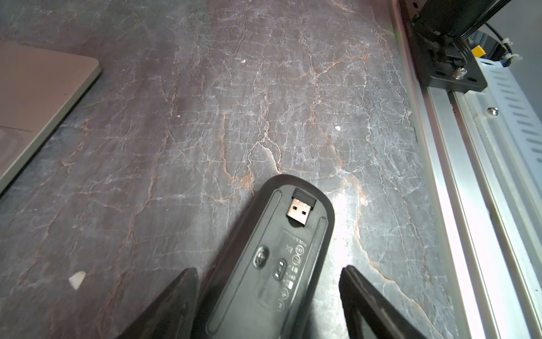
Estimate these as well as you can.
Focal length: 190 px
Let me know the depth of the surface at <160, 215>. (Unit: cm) I'd estimate 13.3 cm.
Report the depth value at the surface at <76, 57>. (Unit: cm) I'd say 18.3 cm.
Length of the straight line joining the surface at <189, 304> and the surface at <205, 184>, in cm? I get 7.5 cm.
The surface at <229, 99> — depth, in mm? 185 mm.
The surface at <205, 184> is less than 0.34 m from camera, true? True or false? true
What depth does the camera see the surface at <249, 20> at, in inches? The depth is 9.8 in.
